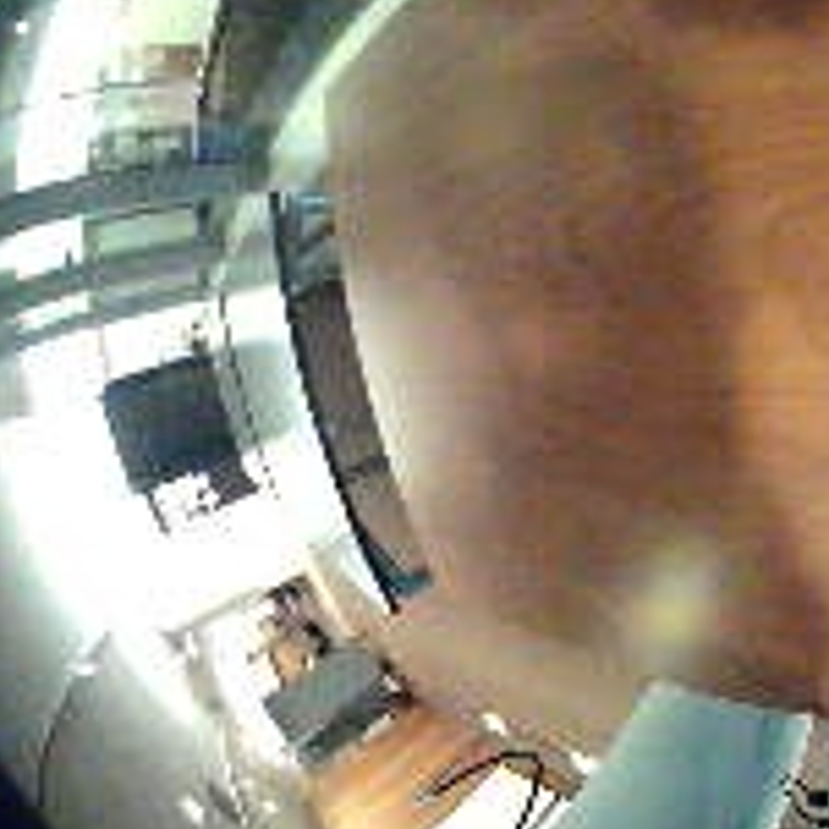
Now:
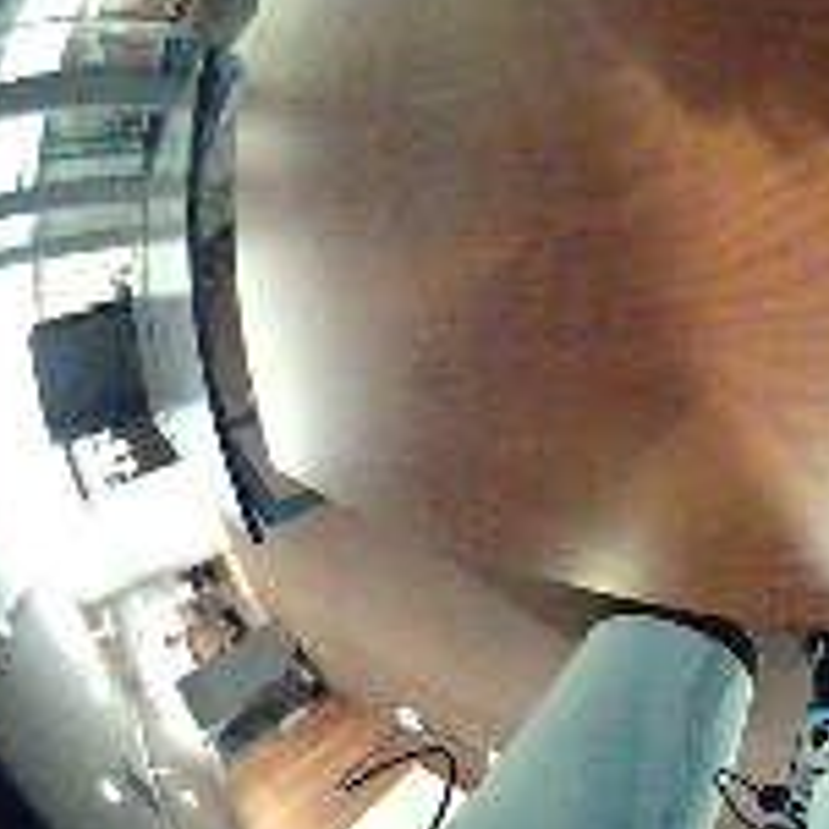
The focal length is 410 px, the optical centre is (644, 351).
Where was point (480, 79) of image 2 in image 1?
[617, 436]
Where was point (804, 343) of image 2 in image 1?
[824, 613]
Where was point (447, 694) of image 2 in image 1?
[531, 697]
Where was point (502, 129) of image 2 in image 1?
[640, 476]
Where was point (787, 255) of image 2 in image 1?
[818, 579]
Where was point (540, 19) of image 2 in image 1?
[658, 409]
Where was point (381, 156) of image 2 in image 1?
[538, 452]
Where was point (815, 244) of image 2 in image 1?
out of view
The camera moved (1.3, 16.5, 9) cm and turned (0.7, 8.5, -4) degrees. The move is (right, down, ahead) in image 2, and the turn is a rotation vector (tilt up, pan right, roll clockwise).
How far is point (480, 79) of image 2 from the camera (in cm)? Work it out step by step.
Match in image 1: (617, 436)
Lens distortion: too large to triangulate
Estimated depth ≈ 14.5 cm
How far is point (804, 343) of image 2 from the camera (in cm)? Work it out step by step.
Match in image 1: (824, 613)
Lens distortion: too large to triangulate
Estimated depth ≈ 12.3 cm
